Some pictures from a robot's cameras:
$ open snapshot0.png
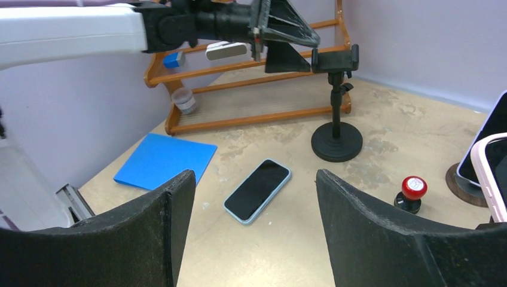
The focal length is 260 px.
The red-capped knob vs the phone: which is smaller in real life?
red-capped knob
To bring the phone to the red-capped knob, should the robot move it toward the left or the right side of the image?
right
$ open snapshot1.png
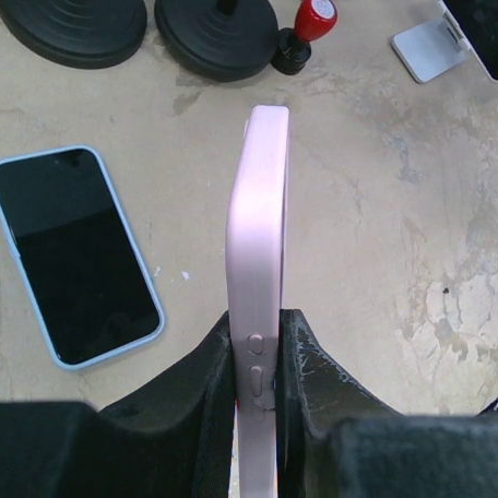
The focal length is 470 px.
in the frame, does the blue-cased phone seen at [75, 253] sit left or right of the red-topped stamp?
left
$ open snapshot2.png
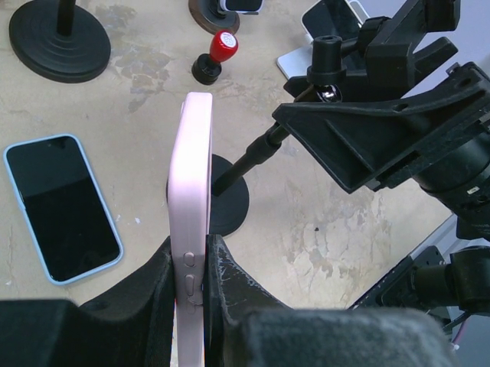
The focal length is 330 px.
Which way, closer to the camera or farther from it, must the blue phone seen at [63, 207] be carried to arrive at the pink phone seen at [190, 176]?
closer
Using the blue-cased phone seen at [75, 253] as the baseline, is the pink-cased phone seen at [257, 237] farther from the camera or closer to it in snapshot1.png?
closer
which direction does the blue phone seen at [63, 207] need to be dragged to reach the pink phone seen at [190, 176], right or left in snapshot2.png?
right
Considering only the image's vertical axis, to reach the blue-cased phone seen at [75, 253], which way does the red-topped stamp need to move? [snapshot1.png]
down
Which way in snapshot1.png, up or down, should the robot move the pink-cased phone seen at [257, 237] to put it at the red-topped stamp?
up
